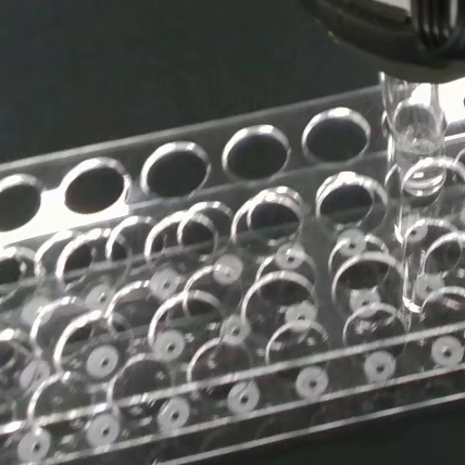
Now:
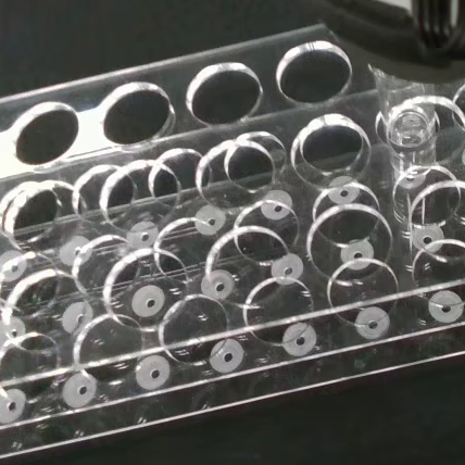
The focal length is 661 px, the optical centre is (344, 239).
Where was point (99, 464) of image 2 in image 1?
out of view
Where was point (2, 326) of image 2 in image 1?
out of view
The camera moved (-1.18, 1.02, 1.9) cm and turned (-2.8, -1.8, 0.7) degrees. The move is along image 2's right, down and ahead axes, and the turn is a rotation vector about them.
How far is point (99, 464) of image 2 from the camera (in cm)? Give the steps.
Match in image 1: out of view, so can't triangulate
Depth by eye: about 20.8 cm
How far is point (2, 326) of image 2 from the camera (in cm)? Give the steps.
Match in image 1: out of view, so can't triangulate
Depth by eye: about 22.5 cm
